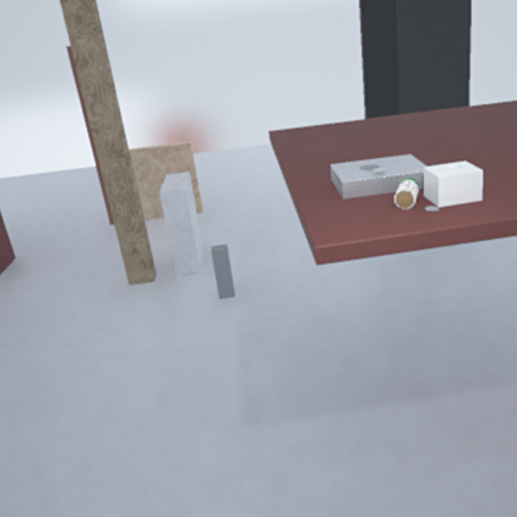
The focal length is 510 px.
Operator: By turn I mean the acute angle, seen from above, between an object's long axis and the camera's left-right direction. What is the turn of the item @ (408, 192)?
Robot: 67 degrees.
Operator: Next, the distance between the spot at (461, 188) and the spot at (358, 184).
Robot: 0.17m.
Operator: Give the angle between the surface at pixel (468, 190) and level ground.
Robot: 90 degrees.
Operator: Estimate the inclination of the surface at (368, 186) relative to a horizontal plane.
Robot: 90 degrees.
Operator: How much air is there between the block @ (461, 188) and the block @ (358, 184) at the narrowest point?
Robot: 0.04m.
